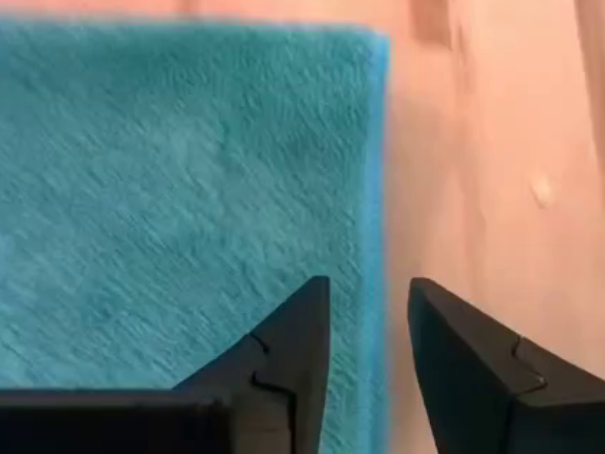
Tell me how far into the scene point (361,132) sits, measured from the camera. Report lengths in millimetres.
131 mm
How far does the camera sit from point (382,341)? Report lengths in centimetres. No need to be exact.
12 cm
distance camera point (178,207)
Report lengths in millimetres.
130 mm
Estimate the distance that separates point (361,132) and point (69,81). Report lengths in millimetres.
84 mm
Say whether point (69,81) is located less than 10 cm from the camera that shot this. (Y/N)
N
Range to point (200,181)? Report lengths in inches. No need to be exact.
5 in
